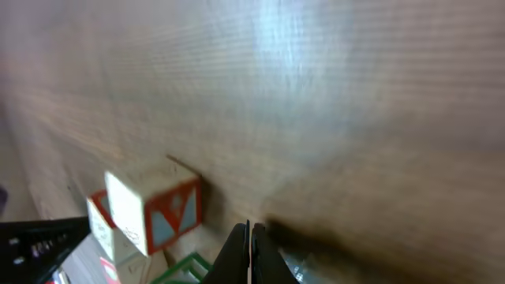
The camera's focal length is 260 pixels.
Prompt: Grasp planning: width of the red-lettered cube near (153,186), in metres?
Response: Around 0.041 metres, I'd say.

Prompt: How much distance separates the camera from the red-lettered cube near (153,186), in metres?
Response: It's about 0.105 metres away.

